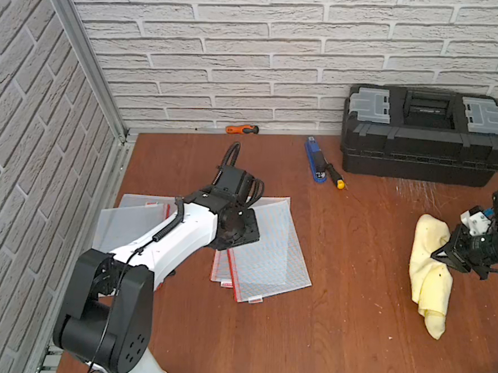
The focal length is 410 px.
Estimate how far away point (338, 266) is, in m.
0.958
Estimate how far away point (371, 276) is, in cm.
94.5
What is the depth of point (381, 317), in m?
0.888
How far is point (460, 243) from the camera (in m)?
0.775
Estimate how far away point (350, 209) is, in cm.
106.2
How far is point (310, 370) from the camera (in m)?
0.821
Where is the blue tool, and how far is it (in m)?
(319, 167), 1.091 m
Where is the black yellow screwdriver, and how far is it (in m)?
(339, 183), 1.085 m
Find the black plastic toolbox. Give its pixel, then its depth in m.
(446, 140), 0.987 m
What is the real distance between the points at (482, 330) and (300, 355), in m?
0.394
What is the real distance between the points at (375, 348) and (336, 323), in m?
0.094
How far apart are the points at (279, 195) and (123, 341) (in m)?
0.664
